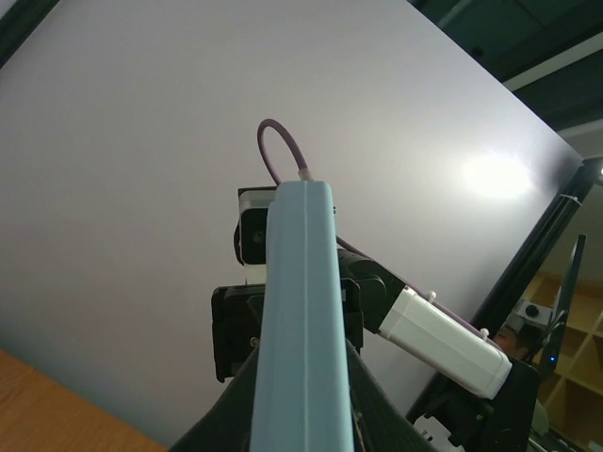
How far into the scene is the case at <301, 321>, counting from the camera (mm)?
approximately 69 mm

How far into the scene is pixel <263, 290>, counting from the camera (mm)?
approximately 238 mm

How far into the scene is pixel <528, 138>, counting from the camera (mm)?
approximately 781 mm

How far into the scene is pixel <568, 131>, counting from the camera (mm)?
approximately 2618 mm

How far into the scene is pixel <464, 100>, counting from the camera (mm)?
approximately 749 mm

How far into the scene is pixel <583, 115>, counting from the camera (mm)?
approximately 2496 mm

